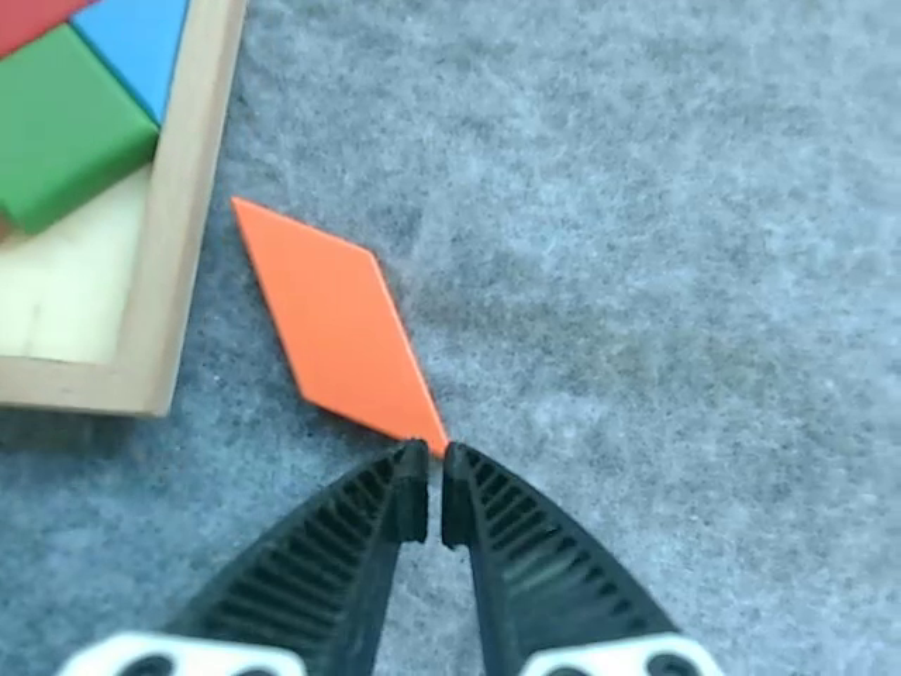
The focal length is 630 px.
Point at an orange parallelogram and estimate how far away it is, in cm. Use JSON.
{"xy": [339, 324], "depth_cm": 13.5}
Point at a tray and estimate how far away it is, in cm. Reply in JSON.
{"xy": [176, 240], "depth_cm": 13.7}
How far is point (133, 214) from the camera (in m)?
0.142
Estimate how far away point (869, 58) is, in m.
0.175
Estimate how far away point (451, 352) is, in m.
0.146
